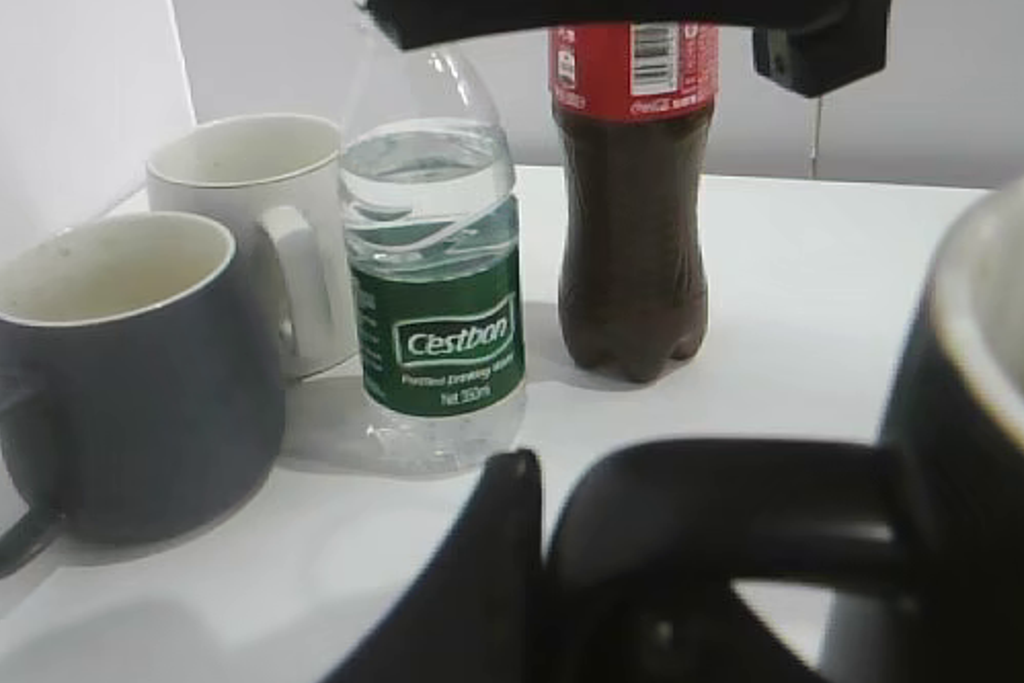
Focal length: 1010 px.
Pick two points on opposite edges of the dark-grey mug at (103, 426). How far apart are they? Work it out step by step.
Physical size ≈ 11.1 cm
Opposite edges: (62, 235), (129, 545)
Size in pixels = √((129 − 62)² + (545 − 235)²) = 317 px
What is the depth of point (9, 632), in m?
0.30
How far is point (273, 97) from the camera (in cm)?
66.4
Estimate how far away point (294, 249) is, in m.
0.38
